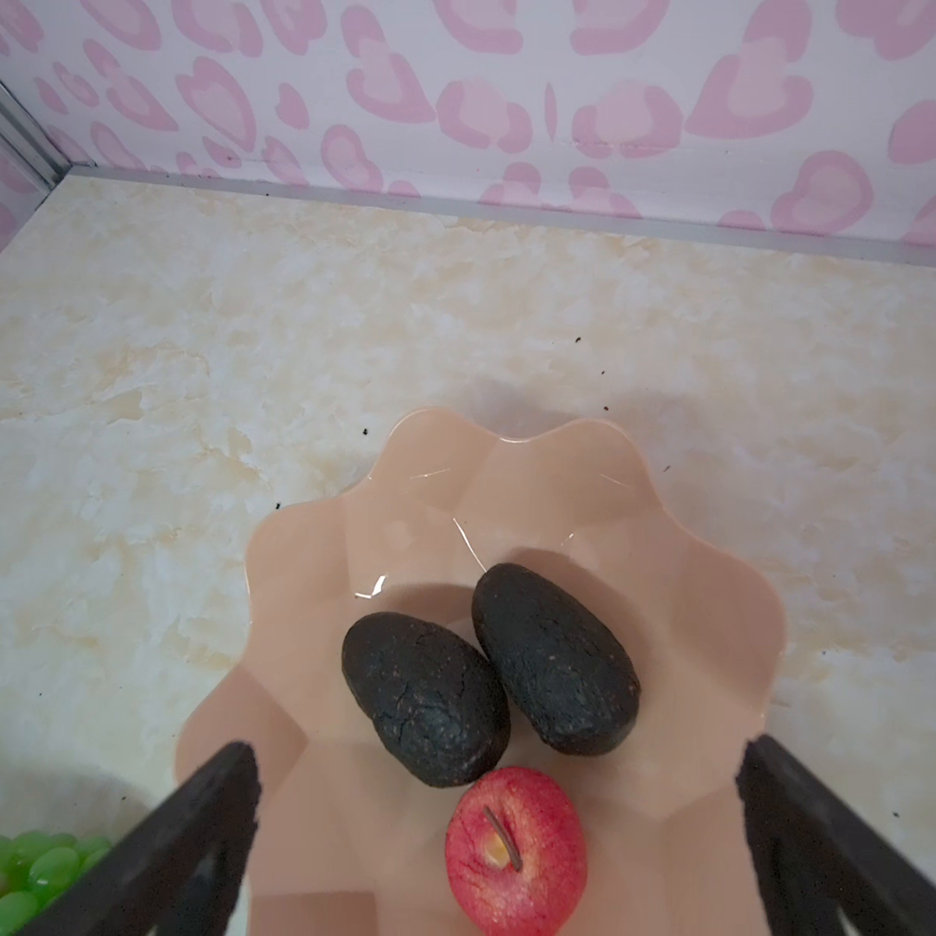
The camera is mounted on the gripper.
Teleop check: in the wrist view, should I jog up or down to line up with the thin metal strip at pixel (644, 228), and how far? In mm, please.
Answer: 58 up
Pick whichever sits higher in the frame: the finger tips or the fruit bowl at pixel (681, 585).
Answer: the fruit bowl at pixel (681, 585)
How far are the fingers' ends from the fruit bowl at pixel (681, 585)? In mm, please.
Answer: 169
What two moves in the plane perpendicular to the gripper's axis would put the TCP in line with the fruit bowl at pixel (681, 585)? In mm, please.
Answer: 88 right and 66 down
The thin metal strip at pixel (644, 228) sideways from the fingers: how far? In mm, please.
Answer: 119 right
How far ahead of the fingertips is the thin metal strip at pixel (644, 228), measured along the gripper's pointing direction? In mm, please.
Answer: 366
